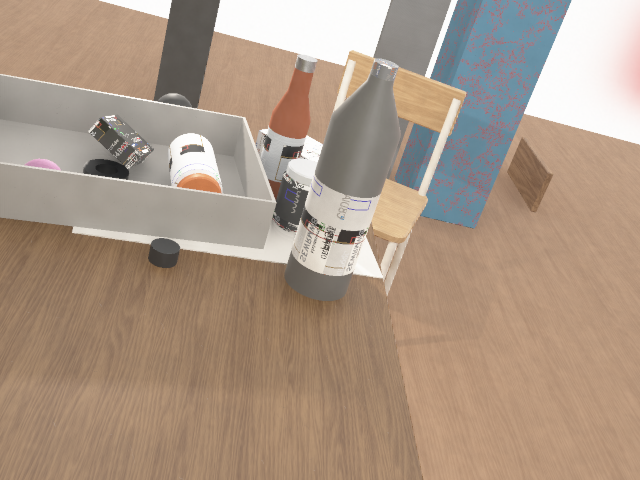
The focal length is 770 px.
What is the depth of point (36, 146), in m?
1.148
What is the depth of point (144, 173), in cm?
116.9
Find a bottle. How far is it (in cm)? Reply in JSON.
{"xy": [346, 188], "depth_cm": 92.3}
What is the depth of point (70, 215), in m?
0.982
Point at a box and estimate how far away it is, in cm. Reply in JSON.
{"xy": [121, 140], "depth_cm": 110.4}
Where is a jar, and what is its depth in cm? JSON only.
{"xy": [193, 164], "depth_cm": 108.2}
